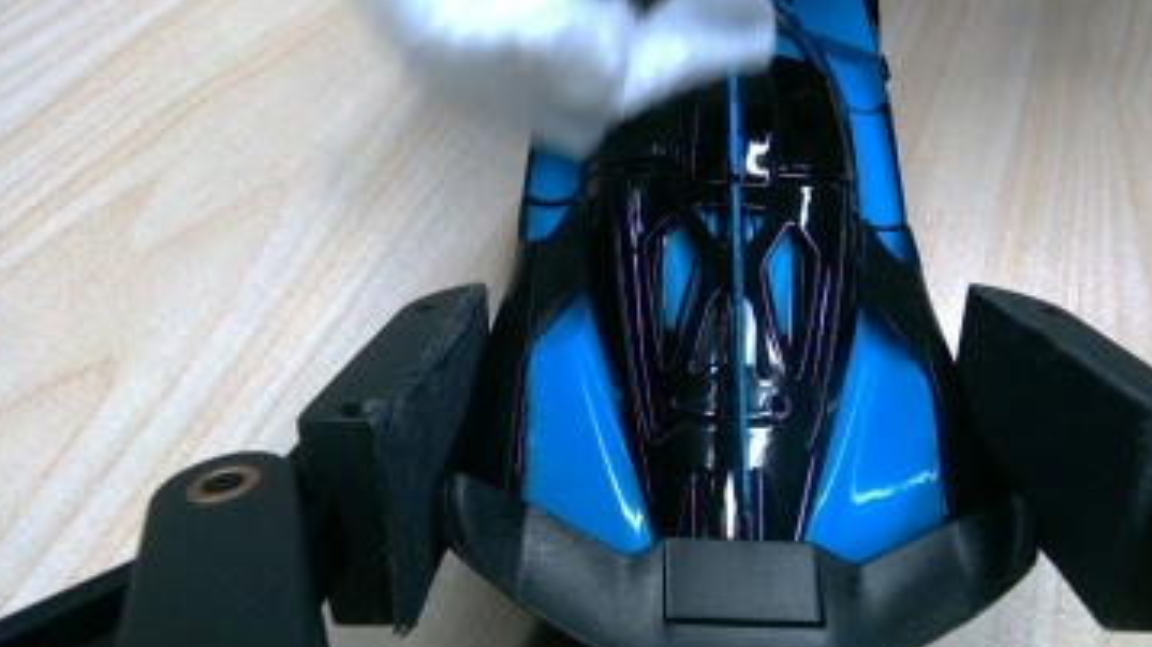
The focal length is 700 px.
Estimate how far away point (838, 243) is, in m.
0.089
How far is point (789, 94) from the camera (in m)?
0.097
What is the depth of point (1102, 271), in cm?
13.8
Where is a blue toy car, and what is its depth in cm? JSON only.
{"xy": [732, 500], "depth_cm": 7.2}
